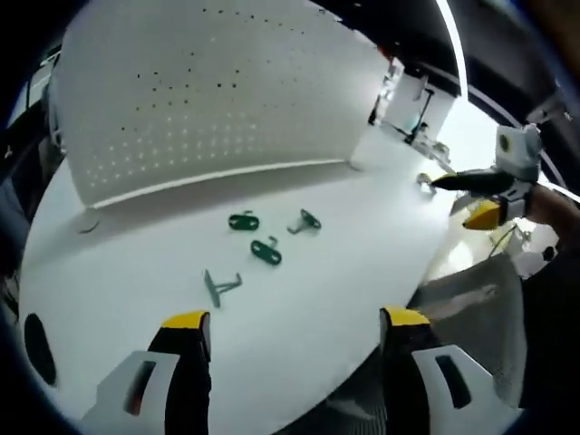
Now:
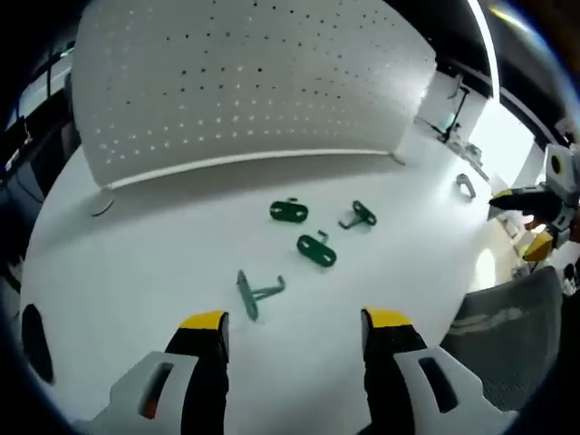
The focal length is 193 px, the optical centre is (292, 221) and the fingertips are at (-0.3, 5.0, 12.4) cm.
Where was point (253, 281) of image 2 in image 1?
[215, 277]
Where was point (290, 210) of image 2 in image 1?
[245, 221]
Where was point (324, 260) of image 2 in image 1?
[272, 260]
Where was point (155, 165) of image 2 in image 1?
[132, 187]
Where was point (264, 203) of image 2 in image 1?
[223, 216]
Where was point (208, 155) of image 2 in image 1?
[177, 176]
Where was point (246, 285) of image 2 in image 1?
[210, 280]
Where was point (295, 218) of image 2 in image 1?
[249, 227]
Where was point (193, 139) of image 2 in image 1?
[164, 163]
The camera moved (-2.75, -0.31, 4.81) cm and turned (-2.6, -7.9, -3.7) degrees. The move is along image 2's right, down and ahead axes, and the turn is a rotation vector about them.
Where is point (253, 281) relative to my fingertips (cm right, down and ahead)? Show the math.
In image 1: (215, 277)
Lens distortion: too large to triangulate
Depth ≈ 17.2 cm
Right of the camera ≈ -3.7 cm
Down from the camera ≈ 5.6 cm
From the fingertips = (right, down, depth) - fingertips = (-3.7, 5.6, 17.2) - (-0.3, 5.0, 12.4) = (-3.4, 0.6, 4.8) cm
Would the fingertips close on that exact spot? no
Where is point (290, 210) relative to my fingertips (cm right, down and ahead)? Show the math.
In image 1: (245, 221)
Lens distortion: too large to triangulate
Depth ≈ 22.3 cm
Right of the camera = (x - centre x) · depth / focal length = (290 - 292) · 22.3 / 193 = -0.2 cm
Down from the camera = (y - centre y) · depth / focal length = (210 - 221) · 22.3 / 193 = -1.3 cm
From the fingertips = (right, down, depth) - fingertips = (-0.2, -1.3, 22.3) - (-0.3, 5.0, 12.4) = (0.1, -6.3, 9.9) cm
Would the fingertips close on that exact spot? no
